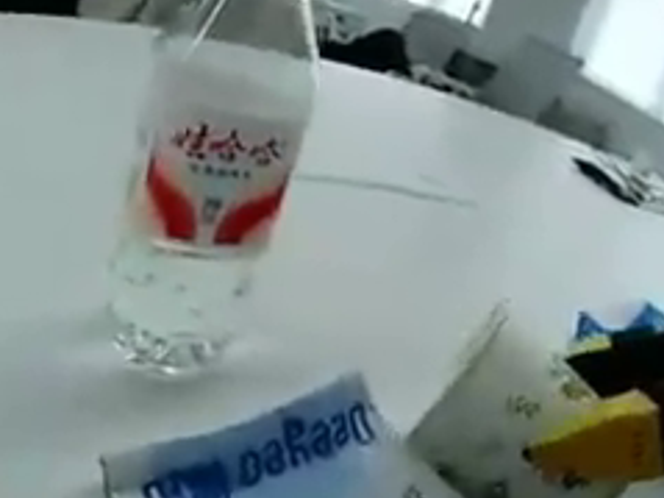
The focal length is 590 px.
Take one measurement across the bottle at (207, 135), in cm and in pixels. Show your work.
Real size ≈ 5.1 cm
Opposite edges: (141, 122), (296, 154)
Size in pixels = sqrt((296 - 141)^2 + (154 - 122)^2) = 158 px
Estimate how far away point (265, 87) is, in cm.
16.7
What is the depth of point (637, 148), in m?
2.093
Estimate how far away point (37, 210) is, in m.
0.315
